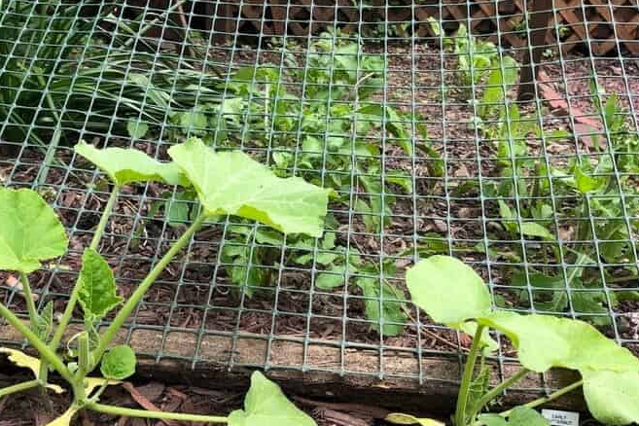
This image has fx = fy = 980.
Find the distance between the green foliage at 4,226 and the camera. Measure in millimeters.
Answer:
About 1129 millimeters from the camera.
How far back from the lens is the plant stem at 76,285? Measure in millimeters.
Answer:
It's 1175 millimeters away.
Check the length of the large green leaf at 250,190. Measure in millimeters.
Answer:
My estimate is 203 millimeters.
